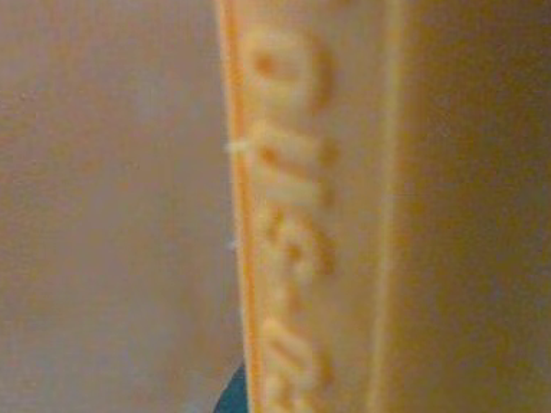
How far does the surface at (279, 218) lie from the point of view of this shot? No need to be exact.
6 centimetres
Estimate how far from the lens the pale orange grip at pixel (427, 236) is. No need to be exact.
5 centimetres
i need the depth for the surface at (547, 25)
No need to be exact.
4 centimetres
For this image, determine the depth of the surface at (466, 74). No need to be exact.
5 centimetres
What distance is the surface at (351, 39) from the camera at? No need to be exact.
5 centimetres
